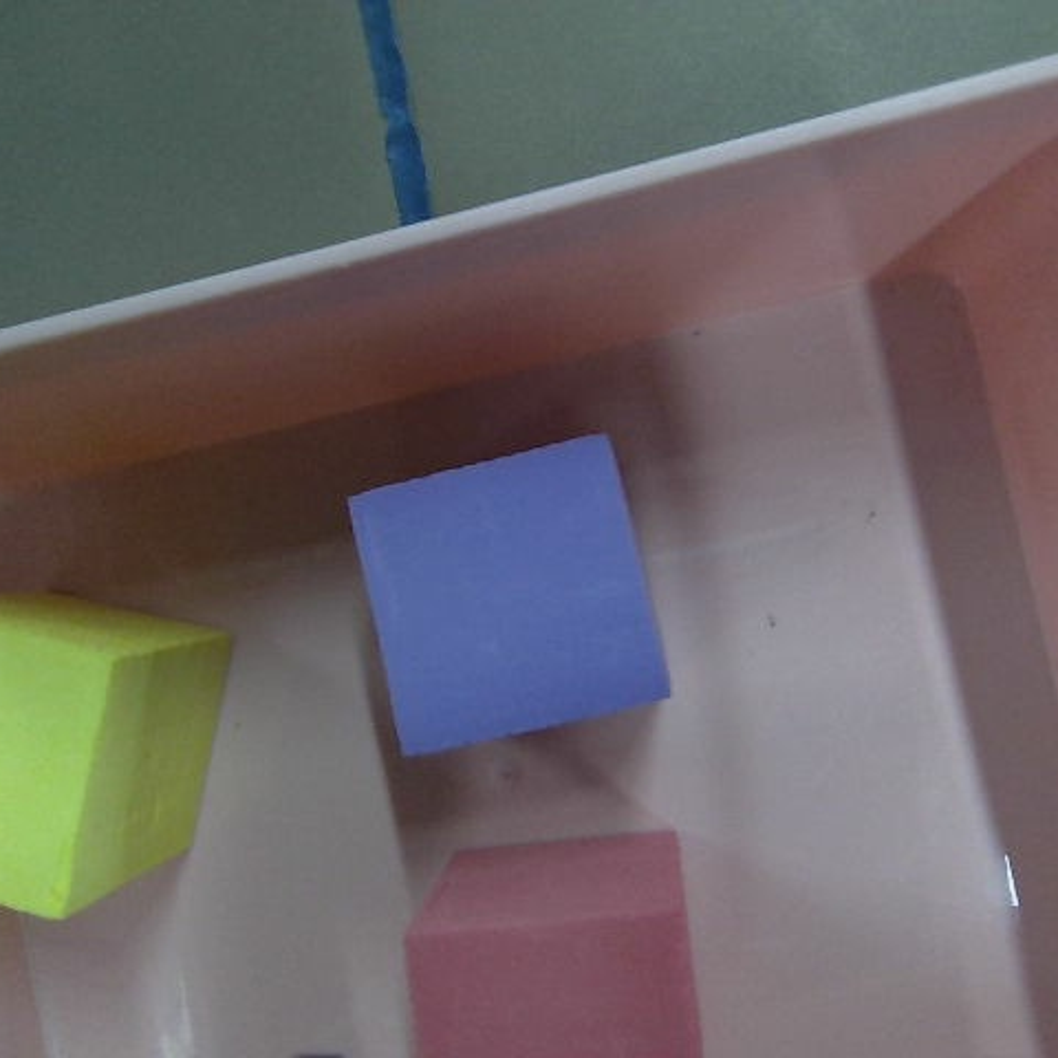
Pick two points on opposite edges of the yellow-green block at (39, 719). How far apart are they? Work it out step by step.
Physical size ≈ 8.0 cm
Edges: (0, 905), (65, 598)
Apparent size = √((65 − 0)² + (905 − 598)²) = 314 px
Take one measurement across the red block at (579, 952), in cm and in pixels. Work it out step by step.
Physical size ≈ 6.2 cm
Edges: (409, 968), (688, 943)
Apparent size = √((688 − 409)² + (968 − 943)²) = 280 px
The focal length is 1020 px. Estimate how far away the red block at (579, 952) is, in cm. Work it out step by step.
Depth = focal length × physical size / apparent size = 1020 × 6.2 / 280 = 22.6 cm
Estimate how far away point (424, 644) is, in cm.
22.8
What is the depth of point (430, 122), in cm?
29.4
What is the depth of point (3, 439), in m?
0.256
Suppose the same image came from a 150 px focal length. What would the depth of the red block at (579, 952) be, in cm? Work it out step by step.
Depth = focal length × physical size / apparent size = 150 × 6.2 / 280 = 3.3 cm
